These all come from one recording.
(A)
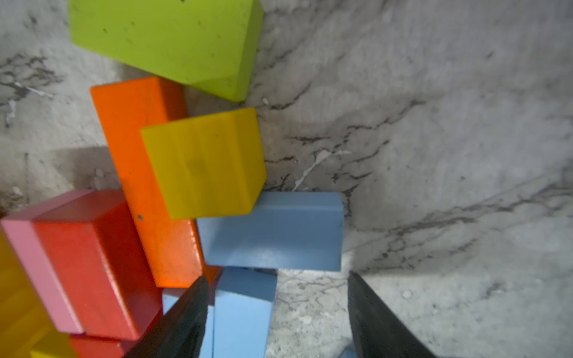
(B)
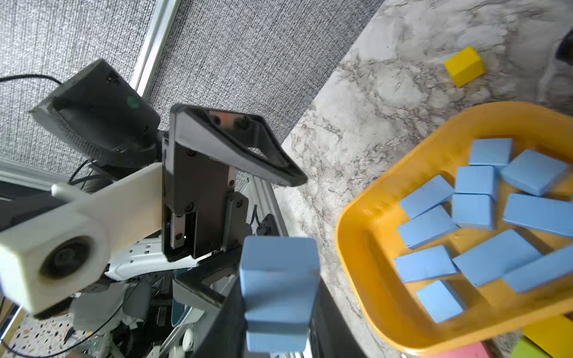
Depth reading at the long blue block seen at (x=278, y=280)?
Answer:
Approx. 7.3 cm.
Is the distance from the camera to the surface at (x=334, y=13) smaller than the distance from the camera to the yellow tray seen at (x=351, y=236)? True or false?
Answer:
False.
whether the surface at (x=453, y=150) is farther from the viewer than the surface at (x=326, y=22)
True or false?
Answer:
False.
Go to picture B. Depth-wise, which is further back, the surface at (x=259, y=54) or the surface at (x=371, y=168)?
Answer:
The surface at (x=259, y=54).
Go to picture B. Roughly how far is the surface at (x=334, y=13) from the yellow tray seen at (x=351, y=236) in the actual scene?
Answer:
Approx. 55.3 cm.
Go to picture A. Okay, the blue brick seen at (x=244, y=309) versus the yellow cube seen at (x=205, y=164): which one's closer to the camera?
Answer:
The yellow cube.
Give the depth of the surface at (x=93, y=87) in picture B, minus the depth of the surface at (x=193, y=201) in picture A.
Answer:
8.3 cm.
